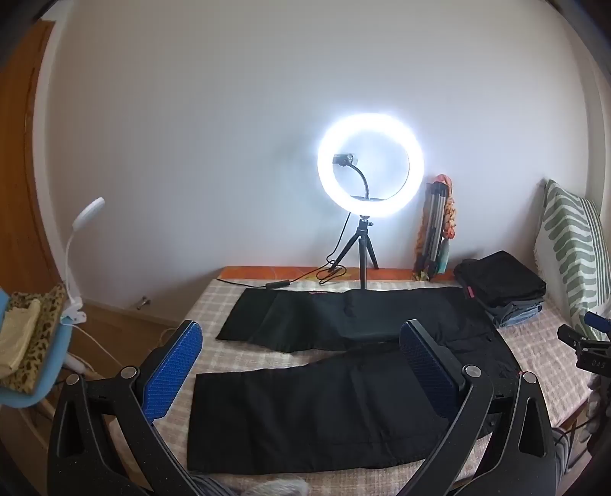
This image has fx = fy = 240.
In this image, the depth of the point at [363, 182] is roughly 23.8 in.
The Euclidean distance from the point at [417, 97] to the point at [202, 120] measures 24.4 in.
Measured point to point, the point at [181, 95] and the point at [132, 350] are 39.8 in apart.
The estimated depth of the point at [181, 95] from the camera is 21.1 in.
